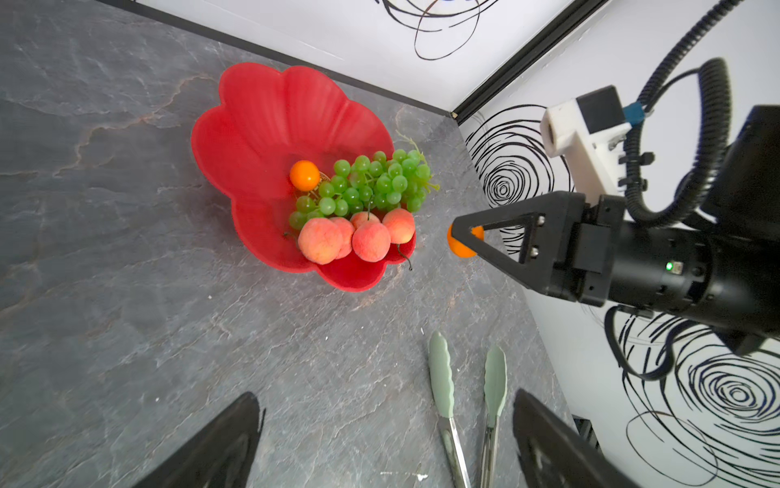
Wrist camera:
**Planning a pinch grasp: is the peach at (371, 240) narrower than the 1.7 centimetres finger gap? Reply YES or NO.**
NO

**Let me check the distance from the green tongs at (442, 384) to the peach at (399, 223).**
19.3 centimetres

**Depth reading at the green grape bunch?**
32.1 centimetres

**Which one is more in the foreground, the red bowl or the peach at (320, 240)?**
the peach

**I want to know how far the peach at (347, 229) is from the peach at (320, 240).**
5.0 centimetres

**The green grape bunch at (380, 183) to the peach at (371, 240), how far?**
7.3 centimetres

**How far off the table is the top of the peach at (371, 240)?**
6.7 centimetres

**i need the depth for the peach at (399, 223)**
31.8 centimetres

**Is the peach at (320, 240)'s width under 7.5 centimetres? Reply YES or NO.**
YES

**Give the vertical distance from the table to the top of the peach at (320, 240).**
6.3 centimetres

